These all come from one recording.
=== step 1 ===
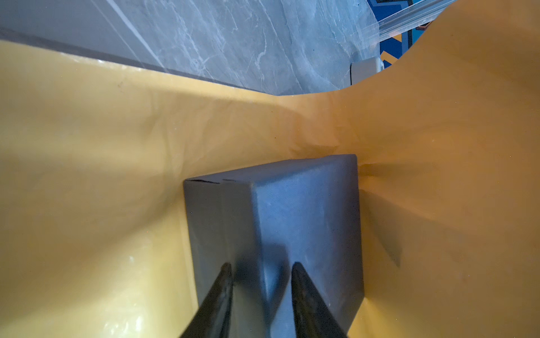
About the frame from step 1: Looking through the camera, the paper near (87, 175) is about 98 mm away.
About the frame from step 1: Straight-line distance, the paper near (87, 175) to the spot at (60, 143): 18 mm.
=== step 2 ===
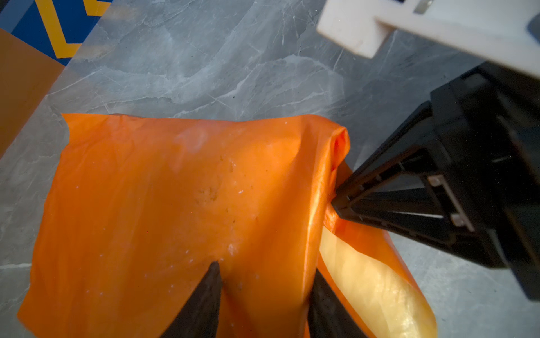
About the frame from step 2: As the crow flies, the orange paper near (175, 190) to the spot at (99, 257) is 58 mm.
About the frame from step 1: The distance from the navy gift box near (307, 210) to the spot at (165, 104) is 111 mm.
